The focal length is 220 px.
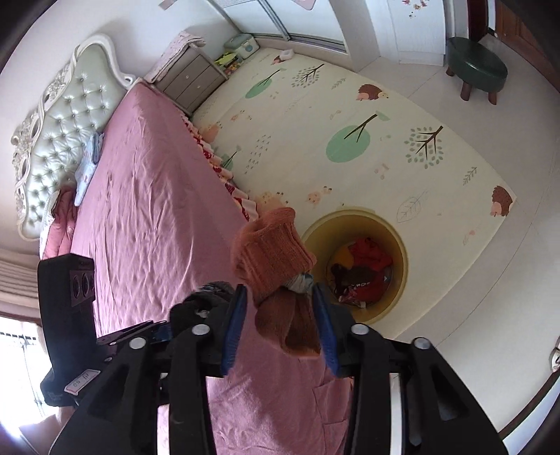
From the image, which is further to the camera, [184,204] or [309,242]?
[309,242]

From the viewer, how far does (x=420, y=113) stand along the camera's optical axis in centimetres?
67.5

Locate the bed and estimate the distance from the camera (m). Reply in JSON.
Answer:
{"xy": [151, 196], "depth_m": 0.466}

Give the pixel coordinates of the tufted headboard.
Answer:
(67,133)

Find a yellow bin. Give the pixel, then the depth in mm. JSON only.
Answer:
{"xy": [399, 245], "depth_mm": 426}

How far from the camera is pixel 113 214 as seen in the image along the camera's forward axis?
0.582 m

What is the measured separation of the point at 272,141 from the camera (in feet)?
3.227

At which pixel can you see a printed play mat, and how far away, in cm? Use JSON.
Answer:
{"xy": [315, 116], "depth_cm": 90.6}

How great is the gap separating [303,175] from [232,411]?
83.8cm

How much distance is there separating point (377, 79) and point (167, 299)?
1.242m

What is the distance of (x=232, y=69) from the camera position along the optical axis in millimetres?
1330

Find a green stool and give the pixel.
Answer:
(476, 70)

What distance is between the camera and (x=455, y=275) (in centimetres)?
54.1

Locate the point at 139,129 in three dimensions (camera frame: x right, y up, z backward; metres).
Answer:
(-0.557, 0.422, -0.651)

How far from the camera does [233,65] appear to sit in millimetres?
1315

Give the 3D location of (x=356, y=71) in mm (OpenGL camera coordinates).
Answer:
(418, 882, -850)

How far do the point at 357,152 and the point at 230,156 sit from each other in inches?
26.06

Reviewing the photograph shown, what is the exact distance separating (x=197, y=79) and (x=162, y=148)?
1.131 m

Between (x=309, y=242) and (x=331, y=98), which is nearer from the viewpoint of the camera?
(x=309, y=242)

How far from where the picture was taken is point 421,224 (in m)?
0.632

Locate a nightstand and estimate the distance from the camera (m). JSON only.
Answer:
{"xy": [189, 77], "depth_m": 1.152}

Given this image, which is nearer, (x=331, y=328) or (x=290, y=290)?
(x=331, y=328)

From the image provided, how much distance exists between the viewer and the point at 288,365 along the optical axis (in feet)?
0.995
